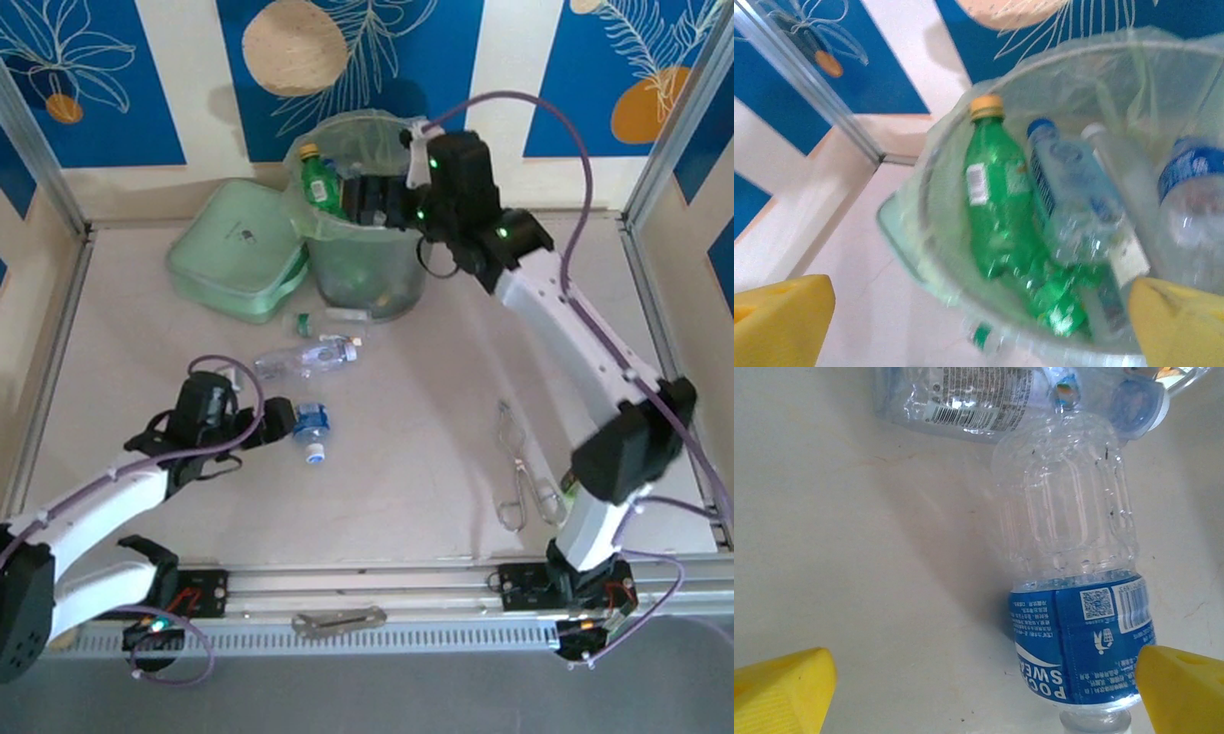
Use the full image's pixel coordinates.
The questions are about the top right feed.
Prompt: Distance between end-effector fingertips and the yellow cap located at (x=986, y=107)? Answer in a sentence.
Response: The gap from the gripper tips to the yellow cap located at (x=986, y=107) is around 0.204 m.

